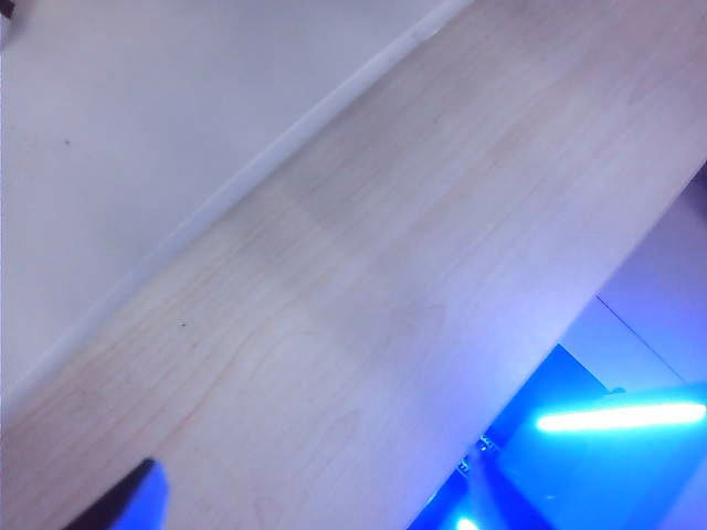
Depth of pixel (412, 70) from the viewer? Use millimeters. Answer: Estimated at 282 millimeters.
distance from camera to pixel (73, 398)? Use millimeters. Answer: Maybe 220 millimeters.
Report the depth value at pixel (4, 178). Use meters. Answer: Looks like 0.180 meters.
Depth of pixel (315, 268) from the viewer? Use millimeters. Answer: I'd say 249 millimeters.
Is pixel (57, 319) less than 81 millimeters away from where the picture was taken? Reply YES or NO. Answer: NO.
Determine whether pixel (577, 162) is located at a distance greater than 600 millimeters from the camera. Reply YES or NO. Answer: NO.
